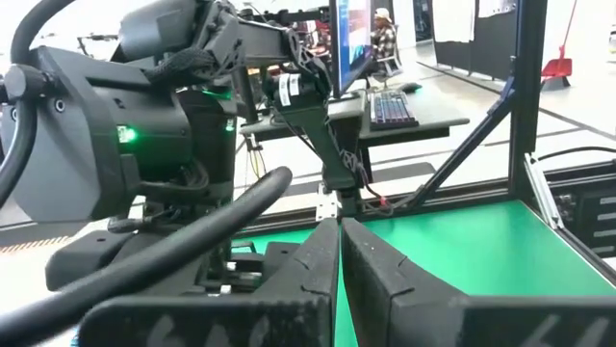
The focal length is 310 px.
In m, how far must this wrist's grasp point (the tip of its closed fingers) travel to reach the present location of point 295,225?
0.63

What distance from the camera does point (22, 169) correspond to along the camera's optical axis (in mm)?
136

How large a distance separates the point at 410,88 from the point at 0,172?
1.50 metres

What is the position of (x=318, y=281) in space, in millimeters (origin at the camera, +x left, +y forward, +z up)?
(-1, 63, -21)

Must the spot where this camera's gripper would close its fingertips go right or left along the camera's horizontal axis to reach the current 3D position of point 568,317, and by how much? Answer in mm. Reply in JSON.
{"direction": "right", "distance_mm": 19}

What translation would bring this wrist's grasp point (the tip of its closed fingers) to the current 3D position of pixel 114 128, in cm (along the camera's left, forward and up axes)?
(9.6, 2.6, 4.0)

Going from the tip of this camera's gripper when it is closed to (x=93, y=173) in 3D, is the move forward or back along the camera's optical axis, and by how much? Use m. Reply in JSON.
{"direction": "forward", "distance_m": 0.022}

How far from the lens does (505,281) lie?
0.48 metres

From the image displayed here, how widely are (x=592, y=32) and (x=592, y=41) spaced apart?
97 millimetres

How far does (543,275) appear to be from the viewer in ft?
1.55

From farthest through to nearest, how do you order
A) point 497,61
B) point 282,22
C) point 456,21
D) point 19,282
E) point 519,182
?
1. point 456,21
2. point 497,61
3. point 19,282
4. point 282,22
5. point 519,182

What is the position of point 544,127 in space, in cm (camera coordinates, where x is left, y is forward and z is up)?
(-208.6, 275.7, 43.5)

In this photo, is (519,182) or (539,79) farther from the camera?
(519,182)

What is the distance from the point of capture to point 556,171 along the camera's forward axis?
0.68 m

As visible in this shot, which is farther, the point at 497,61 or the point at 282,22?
the point at 497,61

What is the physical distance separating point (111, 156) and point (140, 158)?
0.02 meters

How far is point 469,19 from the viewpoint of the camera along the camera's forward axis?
4605 mm

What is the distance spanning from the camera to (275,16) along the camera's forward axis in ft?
3.68

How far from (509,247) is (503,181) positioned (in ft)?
0.68

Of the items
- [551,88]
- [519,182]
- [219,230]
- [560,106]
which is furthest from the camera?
[551,88]

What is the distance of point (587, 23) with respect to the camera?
126.27 inches

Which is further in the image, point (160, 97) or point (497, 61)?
point (497, 61)

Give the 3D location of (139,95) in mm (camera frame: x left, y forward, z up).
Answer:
(89, 160, 42)

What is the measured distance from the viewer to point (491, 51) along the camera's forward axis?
4.23 metres

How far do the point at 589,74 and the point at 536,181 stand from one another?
13.198 ft

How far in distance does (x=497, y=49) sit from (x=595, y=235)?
427.9 cm

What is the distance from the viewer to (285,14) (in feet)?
3.69
